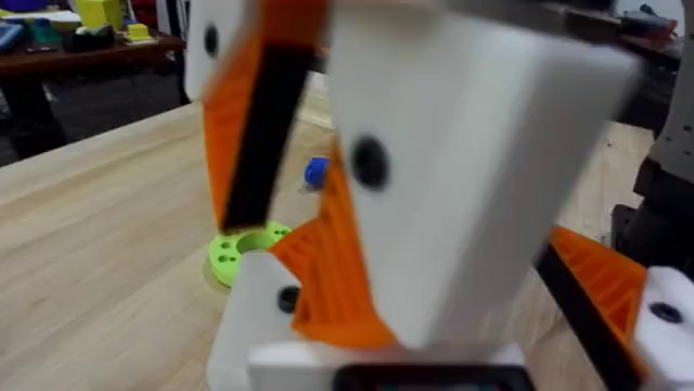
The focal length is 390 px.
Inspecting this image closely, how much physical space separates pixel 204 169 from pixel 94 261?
19.2 cm

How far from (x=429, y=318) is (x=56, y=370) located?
326 millimetres

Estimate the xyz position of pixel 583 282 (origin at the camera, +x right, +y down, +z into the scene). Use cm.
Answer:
(6.4, 2.2, 10.6)

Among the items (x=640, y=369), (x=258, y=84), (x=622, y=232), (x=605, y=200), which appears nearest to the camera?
(x=640, y=369)

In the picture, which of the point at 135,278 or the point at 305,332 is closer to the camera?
the point at 305,332

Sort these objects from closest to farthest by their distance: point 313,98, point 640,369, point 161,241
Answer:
point 640,369
point 161,241
point 313,98

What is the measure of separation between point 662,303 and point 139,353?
1.078 ft

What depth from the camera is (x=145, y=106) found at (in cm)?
259.8

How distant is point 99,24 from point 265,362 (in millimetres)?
1661

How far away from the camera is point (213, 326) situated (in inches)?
13.05

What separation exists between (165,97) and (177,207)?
2.632 meters

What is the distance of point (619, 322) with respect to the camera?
0.094 m

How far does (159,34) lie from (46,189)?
1274 mm

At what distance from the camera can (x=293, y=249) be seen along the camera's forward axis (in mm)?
153

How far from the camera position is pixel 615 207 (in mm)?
528

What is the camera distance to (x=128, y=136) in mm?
601

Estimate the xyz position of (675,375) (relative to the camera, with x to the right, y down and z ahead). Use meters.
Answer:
(0.069, 0.037, 0.082)

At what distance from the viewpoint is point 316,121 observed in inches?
27.11

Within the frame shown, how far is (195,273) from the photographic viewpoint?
38.0 centimetres

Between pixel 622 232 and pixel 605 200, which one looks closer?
pixel 622 232

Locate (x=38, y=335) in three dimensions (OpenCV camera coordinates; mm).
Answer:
(-241, 107, 312)

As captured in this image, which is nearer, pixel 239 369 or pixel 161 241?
pixel 239 369

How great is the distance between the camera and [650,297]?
0.099m
